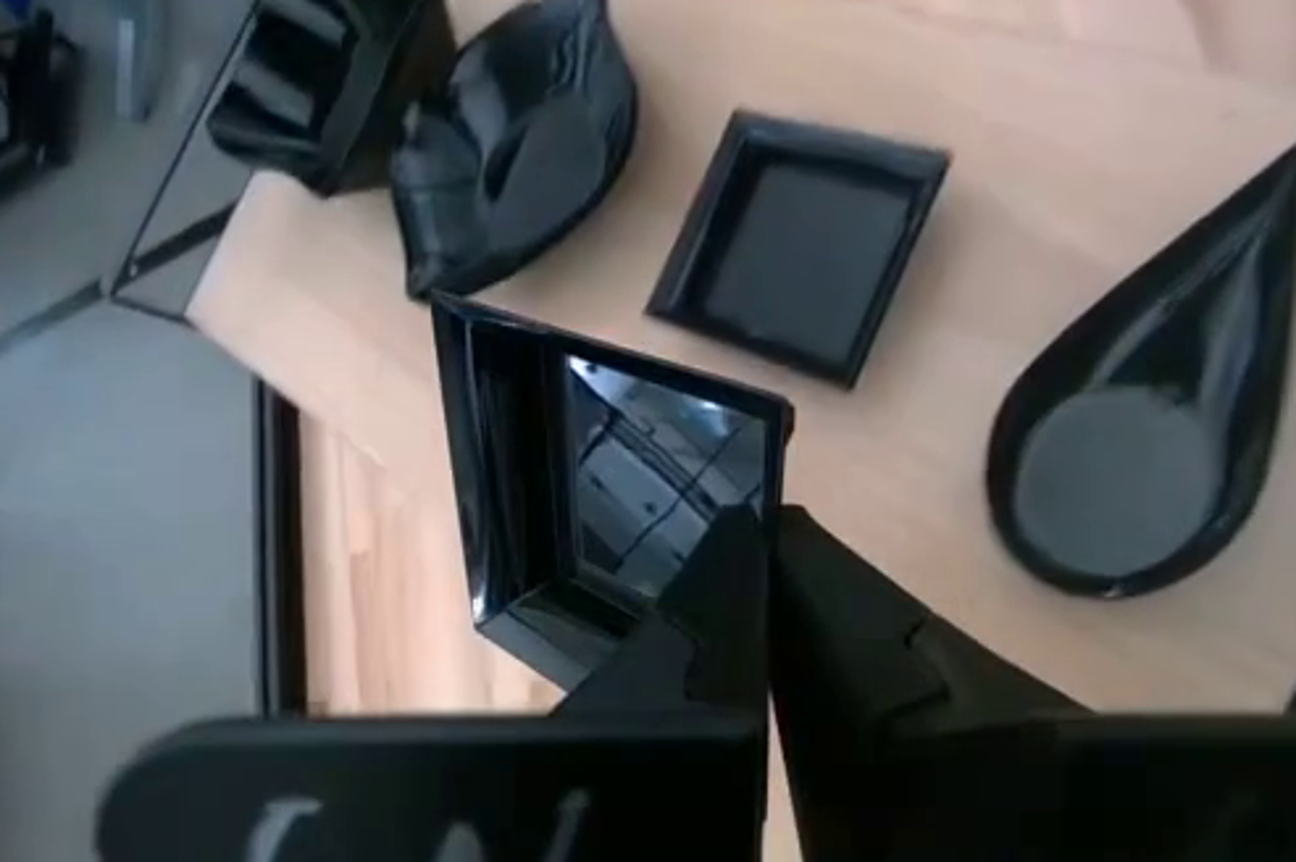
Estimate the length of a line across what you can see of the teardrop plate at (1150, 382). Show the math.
Actual span ≈ 4.3 cm
Edges: (1110, 295), (1268, 453)
Span in pixels = √((1268 - 1110)² + (453 - 295)²) = 223 px
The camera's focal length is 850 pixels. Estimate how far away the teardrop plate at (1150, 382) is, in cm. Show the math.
Distance = focal length × actual span / span in pixels = 850 × 4.3 / 223 = 16.4 cm
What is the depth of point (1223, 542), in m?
0.162
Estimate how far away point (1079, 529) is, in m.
0.174
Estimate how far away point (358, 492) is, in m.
0.501
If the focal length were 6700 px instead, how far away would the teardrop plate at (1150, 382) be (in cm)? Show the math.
Distance = focal length × actual span / span in pixels = 6700 × 4.3 / 223 = 129.2 cm
